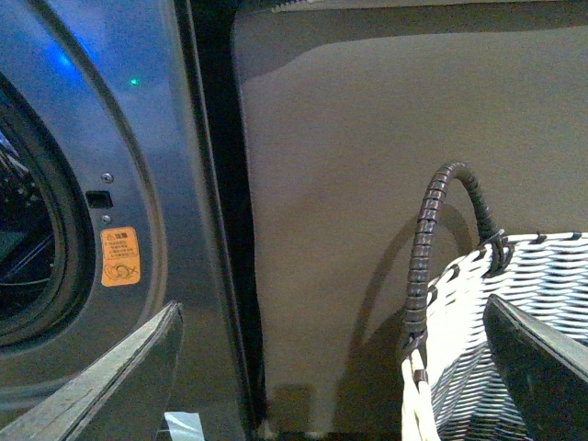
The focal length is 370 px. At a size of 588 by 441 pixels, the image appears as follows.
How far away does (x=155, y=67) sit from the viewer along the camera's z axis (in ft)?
0.806

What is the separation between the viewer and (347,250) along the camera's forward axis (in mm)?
344

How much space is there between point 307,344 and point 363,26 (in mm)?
313

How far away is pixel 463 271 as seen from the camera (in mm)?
272

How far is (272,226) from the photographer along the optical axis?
0.336 meters

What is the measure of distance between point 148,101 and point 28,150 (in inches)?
4.47

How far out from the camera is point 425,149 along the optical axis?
0.960ft

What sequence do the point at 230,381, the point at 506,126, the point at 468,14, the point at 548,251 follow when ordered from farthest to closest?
1. the point at 230,381
2. the point at 548,251
3. the point at 506,126
4. the point at 468,14

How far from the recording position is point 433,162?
298 mm

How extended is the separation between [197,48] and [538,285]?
0.359 metres

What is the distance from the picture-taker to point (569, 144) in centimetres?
28.7

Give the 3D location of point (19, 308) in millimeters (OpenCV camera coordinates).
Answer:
(-289, 88, 381)

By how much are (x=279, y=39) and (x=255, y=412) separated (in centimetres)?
43.7

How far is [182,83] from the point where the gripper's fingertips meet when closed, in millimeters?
212

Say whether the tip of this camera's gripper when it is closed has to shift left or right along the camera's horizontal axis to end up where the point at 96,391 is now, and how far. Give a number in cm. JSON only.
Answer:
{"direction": "left", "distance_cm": 4.4}

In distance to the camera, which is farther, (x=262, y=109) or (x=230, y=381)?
(x=230, y=381)

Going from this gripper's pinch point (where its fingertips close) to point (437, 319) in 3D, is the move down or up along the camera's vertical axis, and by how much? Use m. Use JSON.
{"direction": "down", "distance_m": 0.046}

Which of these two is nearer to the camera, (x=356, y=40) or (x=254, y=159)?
(x=356, y=40)

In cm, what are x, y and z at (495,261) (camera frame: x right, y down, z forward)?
(16.5, 3.0, 29.9)

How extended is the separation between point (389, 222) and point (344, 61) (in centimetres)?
14.1

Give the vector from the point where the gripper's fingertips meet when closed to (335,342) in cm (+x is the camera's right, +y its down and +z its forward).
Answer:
(3.7, 10.7, 30.2)

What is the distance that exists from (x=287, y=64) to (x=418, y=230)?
0.153 m

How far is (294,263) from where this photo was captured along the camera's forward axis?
0.355 meters

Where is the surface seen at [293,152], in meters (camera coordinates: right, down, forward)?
(-0.001, -0.058, 0.299)

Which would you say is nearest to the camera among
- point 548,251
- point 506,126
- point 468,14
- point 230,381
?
point 468,14

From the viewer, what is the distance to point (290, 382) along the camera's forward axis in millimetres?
439

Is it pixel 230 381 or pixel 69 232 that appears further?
pixel 230 381
